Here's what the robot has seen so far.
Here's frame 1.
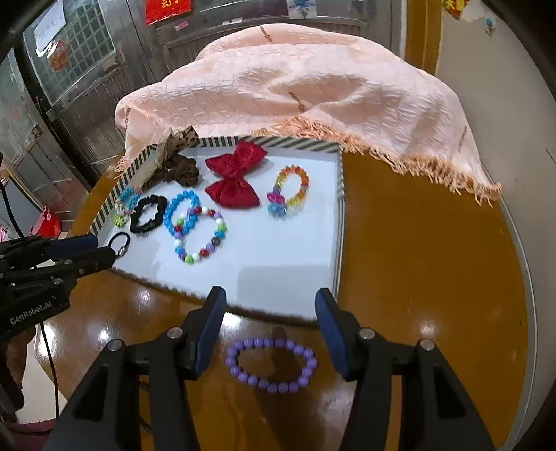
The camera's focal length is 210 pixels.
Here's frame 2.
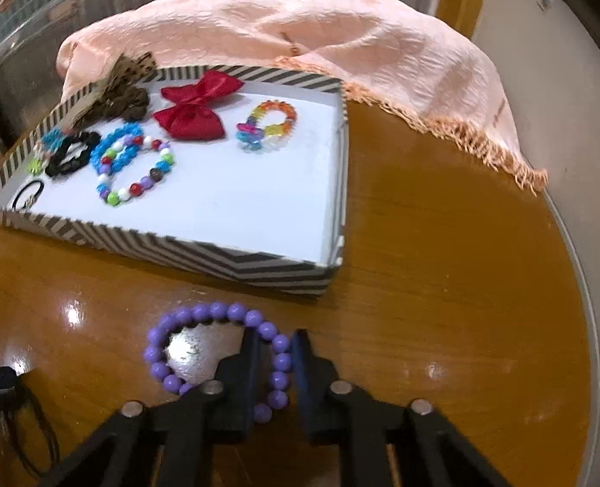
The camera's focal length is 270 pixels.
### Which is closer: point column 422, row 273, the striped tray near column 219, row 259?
striped tray near column 219, row 259

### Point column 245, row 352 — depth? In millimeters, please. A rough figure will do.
96

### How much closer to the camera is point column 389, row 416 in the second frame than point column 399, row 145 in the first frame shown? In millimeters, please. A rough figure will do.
196

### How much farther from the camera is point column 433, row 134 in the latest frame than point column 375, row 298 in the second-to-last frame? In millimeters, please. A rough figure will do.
86

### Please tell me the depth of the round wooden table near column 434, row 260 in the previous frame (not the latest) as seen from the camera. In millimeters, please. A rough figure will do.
190

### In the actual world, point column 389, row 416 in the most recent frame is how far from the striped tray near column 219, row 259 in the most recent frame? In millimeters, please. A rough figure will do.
94

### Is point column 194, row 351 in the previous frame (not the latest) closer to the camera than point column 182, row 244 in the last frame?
Yep.

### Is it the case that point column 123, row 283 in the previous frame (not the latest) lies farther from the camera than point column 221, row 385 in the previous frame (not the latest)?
Yep.

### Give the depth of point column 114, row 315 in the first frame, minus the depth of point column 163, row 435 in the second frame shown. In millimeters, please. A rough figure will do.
147

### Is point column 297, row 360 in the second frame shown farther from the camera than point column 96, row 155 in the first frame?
Nope.

